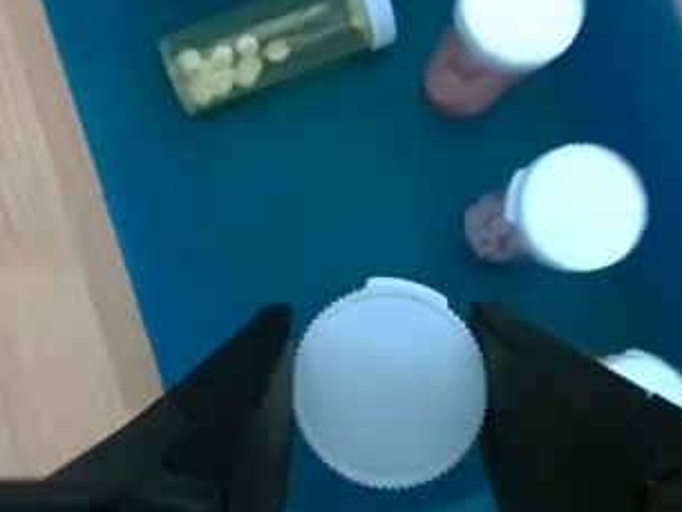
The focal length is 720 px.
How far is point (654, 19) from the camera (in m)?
0.153
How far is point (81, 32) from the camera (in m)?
0.159
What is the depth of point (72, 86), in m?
0.146
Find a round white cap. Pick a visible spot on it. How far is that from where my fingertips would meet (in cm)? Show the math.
Where the fingertips would meet: at (376, 330), depth ≈ 10.9 cm
Round white cap: at (390, 390), depth ≈ 9.6 cm
Ahead = object depth - fingertip depth = 9.6 - 10.9 = -1.3 cm
Right of the fingertips ≈ 0.1 cm
Down from the fingertips ≈ 0.6 cm
Total distance = sqrt(ahead^2 + right^2 + down^2) = sqrt((-1.3)^2 + 0.1^2 + 0.6^2) = 1.4 cm
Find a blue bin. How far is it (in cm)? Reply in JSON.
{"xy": [287, 195], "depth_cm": 21.0}
